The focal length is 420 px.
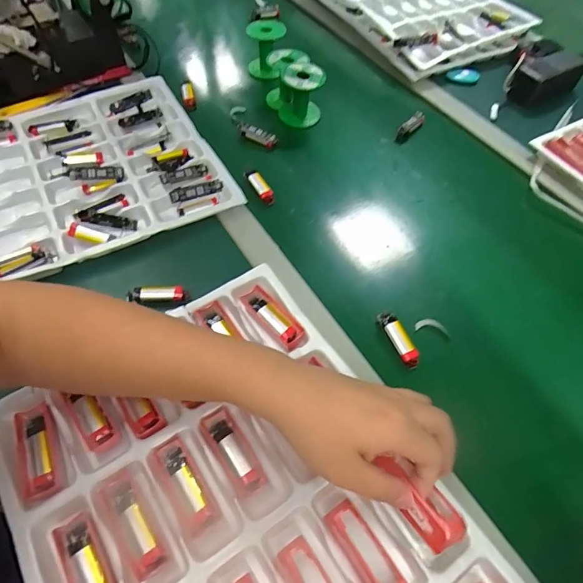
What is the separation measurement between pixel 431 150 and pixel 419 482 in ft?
1.731

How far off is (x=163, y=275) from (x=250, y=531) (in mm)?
320

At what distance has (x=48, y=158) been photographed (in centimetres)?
61.2

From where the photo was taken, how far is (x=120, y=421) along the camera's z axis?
0.389 metres

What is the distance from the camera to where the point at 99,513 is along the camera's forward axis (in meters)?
0.347

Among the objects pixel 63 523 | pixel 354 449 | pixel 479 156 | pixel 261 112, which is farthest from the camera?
pixel 261 112

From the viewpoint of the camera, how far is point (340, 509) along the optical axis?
1.148ft

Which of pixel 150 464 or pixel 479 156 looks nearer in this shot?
pixel 150 464

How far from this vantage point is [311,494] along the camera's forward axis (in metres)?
0.360

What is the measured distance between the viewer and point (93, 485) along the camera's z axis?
1.171 feet

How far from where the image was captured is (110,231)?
0.533 meters

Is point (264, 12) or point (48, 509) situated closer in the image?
point (48, 509)

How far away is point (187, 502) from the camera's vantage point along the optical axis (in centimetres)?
35.4

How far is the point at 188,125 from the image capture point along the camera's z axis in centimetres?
65.1

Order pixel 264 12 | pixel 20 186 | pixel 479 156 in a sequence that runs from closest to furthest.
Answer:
pixel 20 186, pixel 479 156, pixel 264 12

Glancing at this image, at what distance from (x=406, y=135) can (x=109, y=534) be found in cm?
66.3

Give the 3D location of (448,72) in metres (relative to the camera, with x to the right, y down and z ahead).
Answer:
(0.296, -0.413, 0.794)

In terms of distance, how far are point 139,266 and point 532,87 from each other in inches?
28.46

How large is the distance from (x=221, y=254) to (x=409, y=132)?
383mm

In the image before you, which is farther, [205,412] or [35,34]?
[35,34]

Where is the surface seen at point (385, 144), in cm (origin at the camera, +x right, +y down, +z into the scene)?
(15.1, -23.7, 67.9)

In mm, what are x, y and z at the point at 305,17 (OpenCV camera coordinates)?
(34, -657, 1012)

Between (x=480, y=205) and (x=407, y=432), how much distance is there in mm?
428
